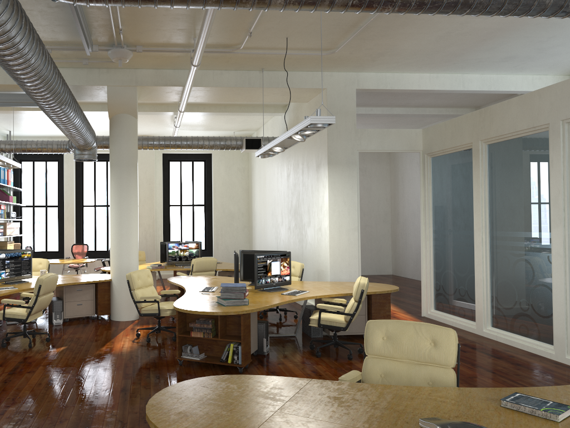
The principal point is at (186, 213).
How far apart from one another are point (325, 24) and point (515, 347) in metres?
5.12

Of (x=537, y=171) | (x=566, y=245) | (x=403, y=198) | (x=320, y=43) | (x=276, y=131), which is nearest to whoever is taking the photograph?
(x=566, y=245)

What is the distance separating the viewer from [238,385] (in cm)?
304

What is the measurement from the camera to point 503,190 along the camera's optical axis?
7080 millimetres

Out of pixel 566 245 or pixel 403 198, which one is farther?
pixel 403 198

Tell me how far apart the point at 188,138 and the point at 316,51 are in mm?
4276

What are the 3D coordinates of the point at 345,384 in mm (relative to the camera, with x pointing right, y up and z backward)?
(982, -1047, -3039)

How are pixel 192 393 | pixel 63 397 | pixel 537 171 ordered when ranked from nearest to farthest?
pixel 192 393 → pixel 63 397 → pixel 537 171

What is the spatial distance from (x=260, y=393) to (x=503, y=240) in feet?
19.4

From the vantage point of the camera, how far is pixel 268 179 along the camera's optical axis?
13.2 meters

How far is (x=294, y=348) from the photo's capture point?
6.82 metres

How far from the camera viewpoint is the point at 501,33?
7.13 meters

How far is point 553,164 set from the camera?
6.12 m

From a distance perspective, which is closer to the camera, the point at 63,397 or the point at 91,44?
the point at 63,397

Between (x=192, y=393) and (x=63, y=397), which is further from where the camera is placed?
(x=63, y=397)

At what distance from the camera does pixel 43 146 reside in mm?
11876

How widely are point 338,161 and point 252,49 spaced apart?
8.59 ft

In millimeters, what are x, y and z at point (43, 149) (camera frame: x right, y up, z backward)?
(-3438, 1562, -11892)

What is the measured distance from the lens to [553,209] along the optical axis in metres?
6.12

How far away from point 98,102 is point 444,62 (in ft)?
22.5

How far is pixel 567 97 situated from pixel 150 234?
1112 centimetres

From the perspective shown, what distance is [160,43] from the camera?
292 inches

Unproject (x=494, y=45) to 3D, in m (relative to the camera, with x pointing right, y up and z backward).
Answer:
(4.76, 2.60, -7.63)
